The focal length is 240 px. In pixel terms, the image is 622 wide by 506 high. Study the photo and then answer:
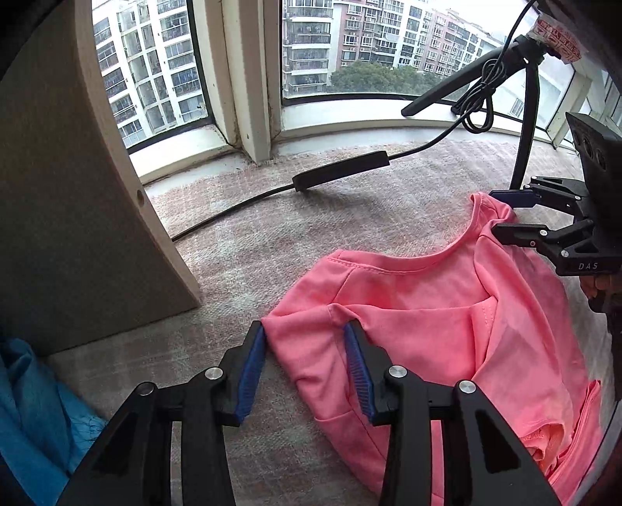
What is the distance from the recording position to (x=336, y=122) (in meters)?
0.19

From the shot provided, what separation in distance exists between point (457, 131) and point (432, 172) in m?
0.14

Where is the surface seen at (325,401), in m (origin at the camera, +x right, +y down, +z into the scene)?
(0.009, 0.062, 0.095)

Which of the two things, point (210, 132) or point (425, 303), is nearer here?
point (425, 303)

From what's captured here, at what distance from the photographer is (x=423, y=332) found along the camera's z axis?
0.11 meters

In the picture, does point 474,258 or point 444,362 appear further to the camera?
point 474,258

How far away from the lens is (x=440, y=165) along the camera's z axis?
7.43 inches

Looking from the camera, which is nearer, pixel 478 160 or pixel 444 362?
pixel 444 362

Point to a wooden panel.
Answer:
(97, 195)

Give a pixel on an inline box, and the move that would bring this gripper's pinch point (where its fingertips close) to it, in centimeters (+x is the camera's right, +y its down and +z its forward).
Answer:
(342, 171), offset (2.4, -9.4, 1.6)

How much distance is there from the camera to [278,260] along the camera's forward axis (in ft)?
0.44

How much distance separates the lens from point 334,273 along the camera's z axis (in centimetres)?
12.3

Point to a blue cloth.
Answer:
[31,409]

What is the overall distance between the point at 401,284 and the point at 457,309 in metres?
0.04

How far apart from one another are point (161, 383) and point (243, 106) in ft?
0.61

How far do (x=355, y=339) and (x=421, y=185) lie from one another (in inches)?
5.59

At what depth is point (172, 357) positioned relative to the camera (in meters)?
0.10

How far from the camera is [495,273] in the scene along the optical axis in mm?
130

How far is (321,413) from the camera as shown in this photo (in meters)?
0.09

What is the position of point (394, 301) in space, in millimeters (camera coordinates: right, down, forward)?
(48, 21, 123)

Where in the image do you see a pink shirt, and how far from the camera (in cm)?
[420, 311], 11.6 cm
